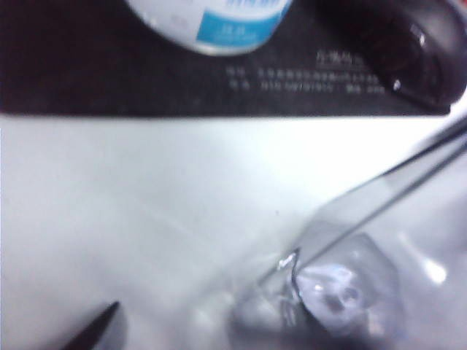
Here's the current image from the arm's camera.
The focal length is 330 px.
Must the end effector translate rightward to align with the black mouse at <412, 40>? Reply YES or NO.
YES
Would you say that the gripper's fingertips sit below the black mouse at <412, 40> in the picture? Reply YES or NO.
YES
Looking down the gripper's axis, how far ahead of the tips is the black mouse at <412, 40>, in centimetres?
13.5 centimetres
